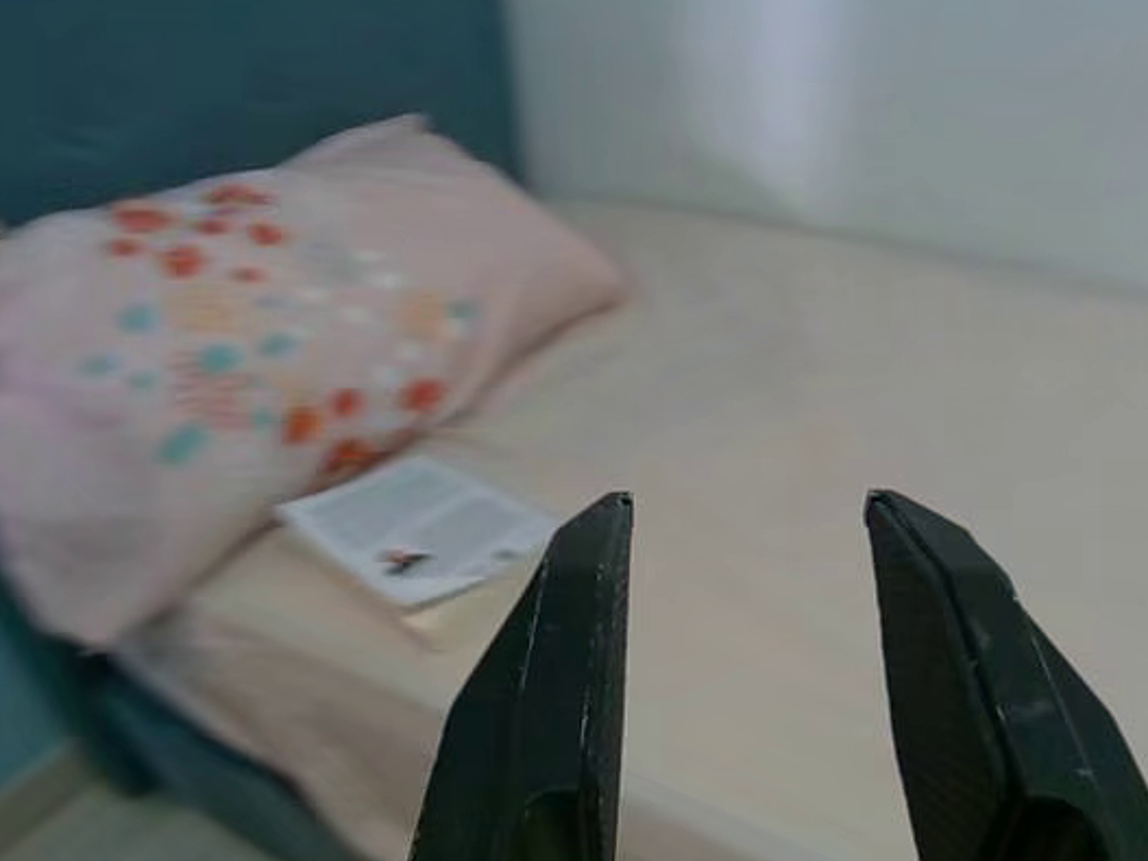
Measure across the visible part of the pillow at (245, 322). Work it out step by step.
Actual span ≈ 31.6 cm
Endpoints: (161, 194), (346, 474)
Span in the image = √((346 − 161)² + (474 − 194)²) = 336 px
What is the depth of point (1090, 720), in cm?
7.3
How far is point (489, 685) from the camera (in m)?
0.08
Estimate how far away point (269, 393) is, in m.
0.73
